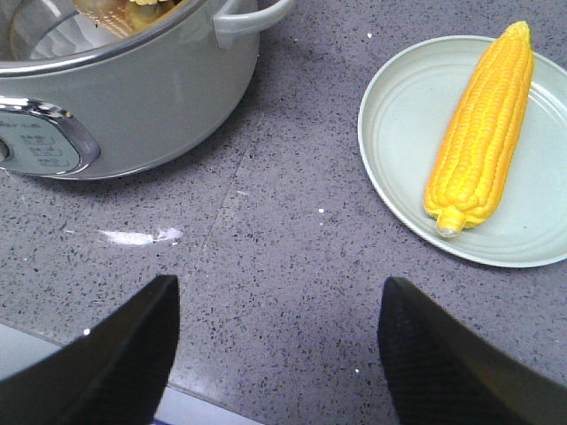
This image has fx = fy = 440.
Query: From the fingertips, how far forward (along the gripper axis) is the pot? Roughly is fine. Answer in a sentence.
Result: I'd say 14 centimeters.
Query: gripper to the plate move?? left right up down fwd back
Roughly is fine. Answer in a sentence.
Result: Move 11 centimeters to the right, 2 centimeters up and 27 centimeters forward.
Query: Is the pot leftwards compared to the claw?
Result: yes
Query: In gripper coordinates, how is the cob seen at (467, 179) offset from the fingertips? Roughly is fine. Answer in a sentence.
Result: In the end effector's own frame, reaching the cob seen at (467, 179) takes a move of 12 centimeters to the right, 2 centimeters down and 18 centimeters forward.
